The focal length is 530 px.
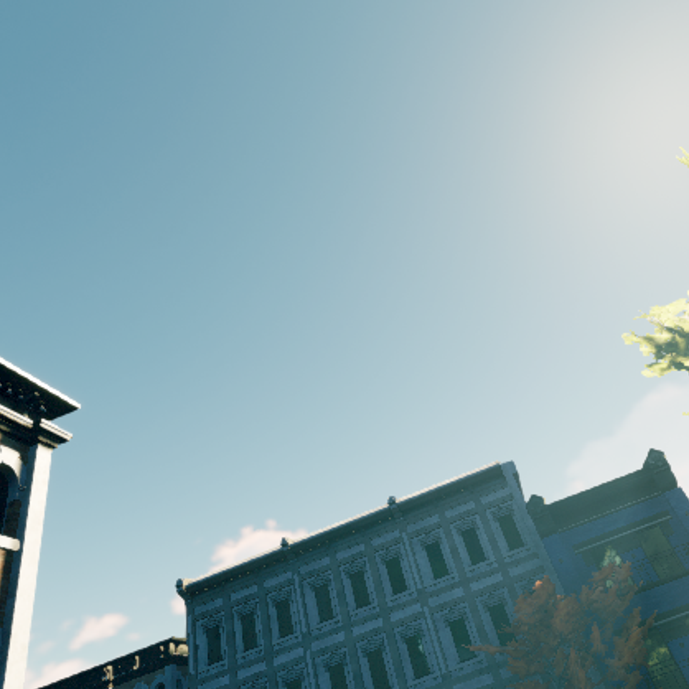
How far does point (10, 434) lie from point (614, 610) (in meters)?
17.3

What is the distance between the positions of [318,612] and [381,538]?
3.84 metres

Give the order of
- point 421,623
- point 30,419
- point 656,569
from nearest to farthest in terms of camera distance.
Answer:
1. point 30,419
2. point 656,569
3. point 421,623

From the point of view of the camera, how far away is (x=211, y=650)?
2250cm

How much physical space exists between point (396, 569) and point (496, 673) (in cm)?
529

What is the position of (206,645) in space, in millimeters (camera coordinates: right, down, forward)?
(-5553, 12629, 22674)

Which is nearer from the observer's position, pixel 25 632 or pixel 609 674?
pixel 25 632

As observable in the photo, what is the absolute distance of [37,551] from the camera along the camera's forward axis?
8628 millimetres

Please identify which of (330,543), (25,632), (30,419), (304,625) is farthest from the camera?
(330,543)

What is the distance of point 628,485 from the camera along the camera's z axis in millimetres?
19045

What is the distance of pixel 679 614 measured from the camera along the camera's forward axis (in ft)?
54.3

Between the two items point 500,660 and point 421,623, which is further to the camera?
point 421,623

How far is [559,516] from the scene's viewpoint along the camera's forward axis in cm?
1955

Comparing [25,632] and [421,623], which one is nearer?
[25,632]

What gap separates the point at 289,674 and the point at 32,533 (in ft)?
52.1

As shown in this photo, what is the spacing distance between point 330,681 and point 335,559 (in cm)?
441

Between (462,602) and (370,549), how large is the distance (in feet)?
14.3

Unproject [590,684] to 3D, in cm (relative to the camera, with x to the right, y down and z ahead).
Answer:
(738, 1008, 1470)

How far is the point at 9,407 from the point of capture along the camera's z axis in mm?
9501

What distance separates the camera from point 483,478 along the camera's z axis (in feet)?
70.9

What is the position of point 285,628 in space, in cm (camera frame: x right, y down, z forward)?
(-221, 1168, 2183)

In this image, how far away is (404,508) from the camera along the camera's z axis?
2213cm

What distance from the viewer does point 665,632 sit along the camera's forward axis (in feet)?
54.2
